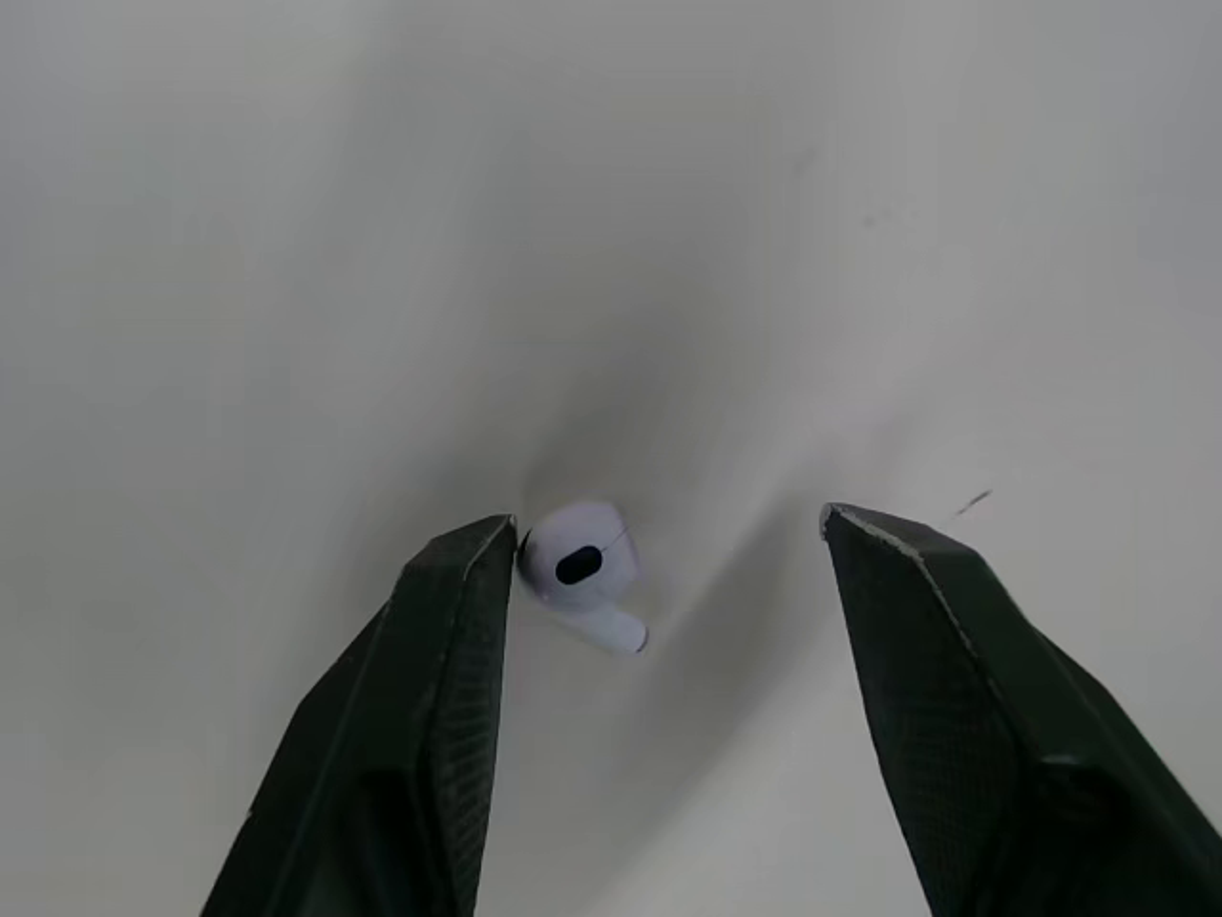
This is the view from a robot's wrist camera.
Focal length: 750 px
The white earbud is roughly 0.6 in across.
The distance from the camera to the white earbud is 4.1 in.
